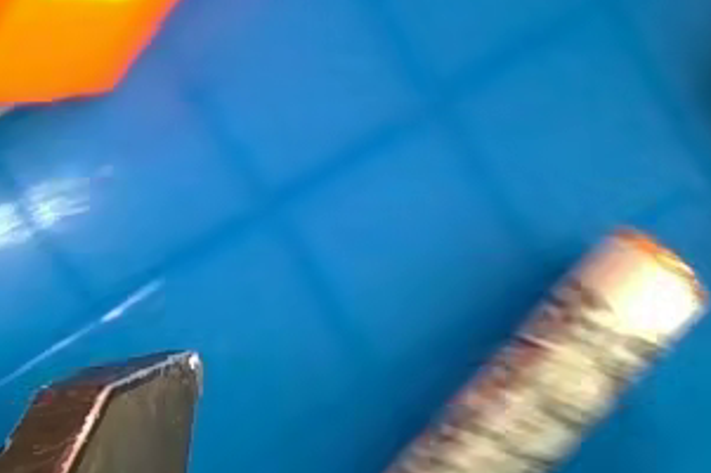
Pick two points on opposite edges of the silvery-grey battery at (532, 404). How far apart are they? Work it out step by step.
True span ≈ 1.5 cm
Opposite edges: (489, 363), (576, 446)
Apparent span = √((576 - 489)² + (446 - 363)²) = 120 px
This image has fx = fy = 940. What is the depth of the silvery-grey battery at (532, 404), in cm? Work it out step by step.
Depth = focal length · true span / apparent span = 940 · 1.5 / 120 = 11.8 cm
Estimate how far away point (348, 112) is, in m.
0.12
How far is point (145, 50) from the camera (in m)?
0.12
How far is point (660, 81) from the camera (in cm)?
12.6
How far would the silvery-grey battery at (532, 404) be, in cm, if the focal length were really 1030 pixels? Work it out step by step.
Depth = focal length · true span / apparent span = 1030 · 1.5 / 120 = 12.9 cm
